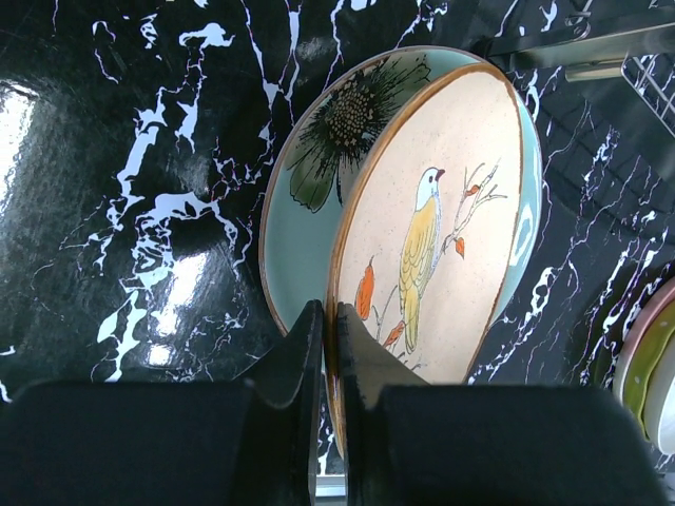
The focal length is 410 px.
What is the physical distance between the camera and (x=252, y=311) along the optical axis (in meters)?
0.23

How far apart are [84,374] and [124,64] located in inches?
5.71

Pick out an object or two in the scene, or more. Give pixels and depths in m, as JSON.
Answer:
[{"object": "bird plate", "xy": [443, 232], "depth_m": 0.182}, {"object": "pale teal flower plate", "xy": [306, 200], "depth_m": 0.188}]

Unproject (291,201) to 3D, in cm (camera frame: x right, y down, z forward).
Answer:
(-2.2, -2.5, 19.0)

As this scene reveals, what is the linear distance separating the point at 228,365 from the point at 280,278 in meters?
0.07

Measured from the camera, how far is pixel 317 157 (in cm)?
18.5

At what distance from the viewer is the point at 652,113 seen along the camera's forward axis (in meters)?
0.34

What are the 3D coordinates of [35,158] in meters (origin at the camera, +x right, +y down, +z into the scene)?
(-0.123, -0.040, 0.165)

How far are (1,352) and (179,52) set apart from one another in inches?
6.06

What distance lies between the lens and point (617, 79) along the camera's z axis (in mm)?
313

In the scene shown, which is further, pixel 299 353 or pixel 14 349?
pixel 14 349

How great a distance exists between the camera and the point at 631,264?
40.0 centimetres

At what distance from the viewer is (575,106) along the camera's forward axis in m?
0.30

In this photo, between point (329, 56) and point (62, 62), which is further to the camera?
point (329, 56)

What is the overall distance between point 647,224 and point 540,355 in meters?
0.17

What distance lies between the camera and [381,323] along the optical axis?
189 millimetres

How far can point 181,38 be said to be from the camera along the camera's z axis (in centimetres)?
17.6

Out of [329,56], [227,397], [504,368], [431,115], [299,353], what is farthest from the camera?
[504,368]
